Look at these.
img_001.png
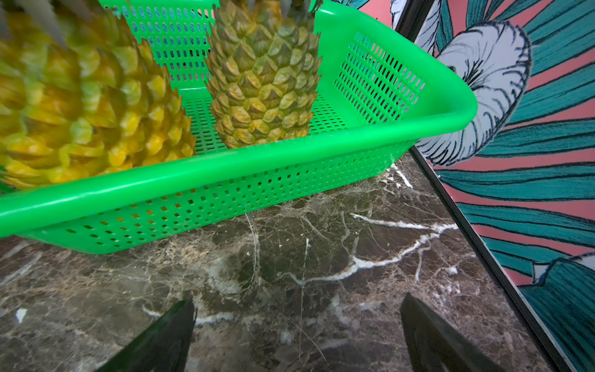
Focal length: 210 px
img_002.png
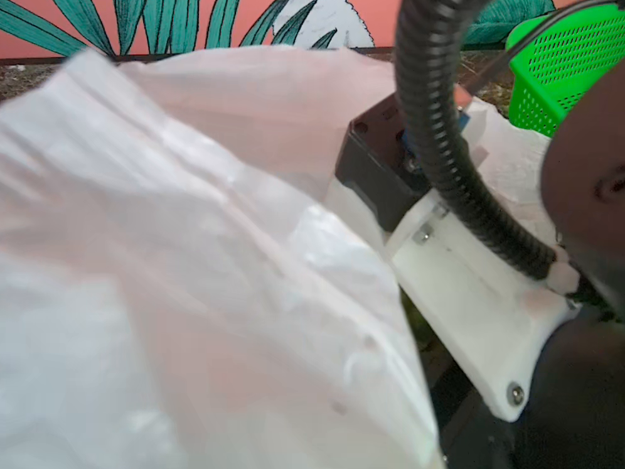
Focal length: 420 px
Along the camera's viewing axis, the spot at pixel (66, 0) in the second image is 49.8 centimetres out.
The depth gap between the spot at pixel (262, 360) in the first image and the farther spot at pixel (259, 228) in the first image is 5.2 centimetres.
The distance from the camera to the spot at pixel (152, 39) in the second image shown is 54.6 centimetres.
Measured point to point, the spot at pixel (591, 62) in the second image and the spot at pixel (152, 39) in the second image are 57.3 centimetres apart.
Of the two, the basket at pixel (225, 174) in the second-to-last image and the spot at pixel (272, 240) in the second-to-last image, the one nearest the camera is the basket at pixel (225, 174) in the second-to-last image.
